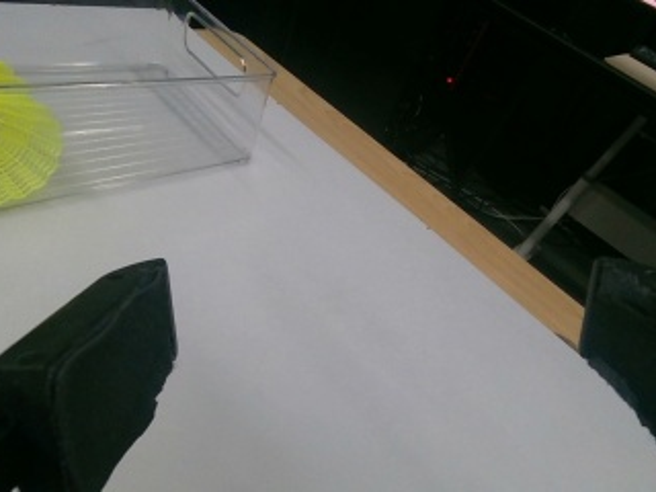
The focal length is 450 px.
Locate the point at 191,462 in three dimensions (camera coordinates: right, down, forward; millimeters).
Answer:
(-60, 95, 196)

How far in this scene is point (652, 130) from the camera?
4.353ft

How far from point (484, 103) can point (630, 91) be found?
873 mm

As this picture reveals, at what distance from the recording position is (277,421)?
0.22 m

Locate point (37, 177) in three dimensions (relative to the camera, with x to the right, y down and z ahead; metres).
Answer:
(-0.166, -0.039, 0.257)

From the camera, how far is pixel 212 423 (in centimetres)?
21.1

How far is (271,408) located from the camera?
225mm

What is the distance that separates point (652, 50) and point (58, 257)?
1.55 meters

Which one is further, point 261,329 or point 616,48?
point 616,48

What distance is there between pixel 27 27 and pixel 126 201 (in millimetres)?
232

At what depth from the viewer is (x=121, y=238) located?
10.57 inches

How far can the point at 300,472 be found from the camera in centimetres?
20.8

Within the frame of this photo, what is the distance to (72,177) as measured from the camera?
289 mm

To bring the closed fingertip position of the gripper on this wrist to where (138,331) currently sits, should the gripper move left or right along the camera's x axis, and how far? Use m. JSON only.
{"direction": "left", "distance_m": 0.042}

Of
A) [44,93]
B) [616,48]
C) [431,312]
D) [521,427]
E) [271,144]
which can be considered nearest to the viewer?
[44,93]

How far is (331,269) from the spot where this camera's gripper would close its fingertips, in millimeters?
200

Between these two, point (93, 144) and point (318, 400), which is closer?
point (318, 400)

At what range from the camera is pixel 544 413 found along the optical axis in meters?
0.28

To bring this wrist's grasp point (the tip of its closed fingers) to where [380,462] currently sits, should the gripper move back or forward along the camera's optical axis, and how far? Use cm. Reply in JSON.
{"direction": "forward", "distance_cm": 11.2}

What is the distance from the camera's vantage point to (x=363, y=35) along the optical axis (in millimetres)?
1409

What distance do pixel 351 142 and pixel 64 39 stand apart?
11.11 inches

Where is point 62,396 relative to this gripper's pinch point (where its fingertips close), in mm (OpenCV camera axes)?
(-45, 10, -56)

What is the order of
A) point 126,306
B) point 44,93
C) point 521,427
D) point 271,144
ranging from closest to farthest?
point 126,306
point 44,93
point 521,427
point 271,144

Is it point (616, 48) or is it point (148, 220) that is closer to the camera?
point (148, 220)

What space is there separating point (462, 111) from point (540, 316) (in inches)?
64.57

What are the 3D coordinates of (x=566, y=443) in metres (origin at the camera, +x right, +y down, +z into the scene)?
(0.150, 0.124, 0.273)

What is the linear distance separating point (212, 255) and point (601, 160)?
1.47 m
